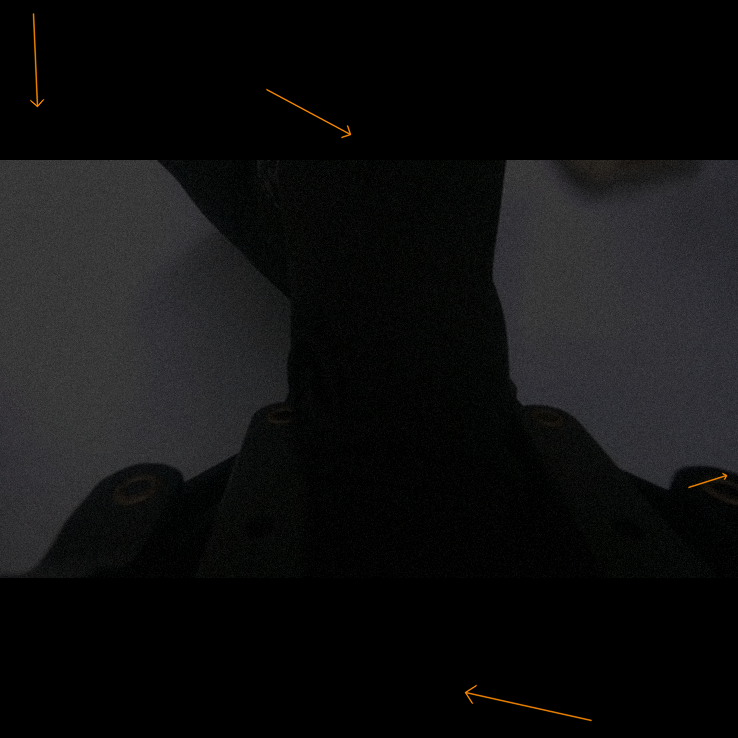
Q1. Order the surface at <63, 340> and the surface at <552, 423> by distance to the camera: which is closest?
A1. The surface at <552, 423>.

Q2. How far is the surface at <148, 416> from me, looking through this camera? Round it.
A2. Approx. 5 inches.

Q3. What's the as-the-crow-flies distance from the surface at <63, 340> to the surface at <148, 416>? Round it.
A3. Approx. 2 inches.

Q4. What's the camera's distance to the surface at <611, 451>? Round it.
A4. Approx. 6 inches.

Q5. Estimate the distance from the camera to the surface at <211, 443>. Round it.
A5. Approx. 5 inches.

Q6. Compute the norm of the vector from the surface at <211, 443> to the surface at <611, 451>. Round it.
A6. Approx. 6 inches.

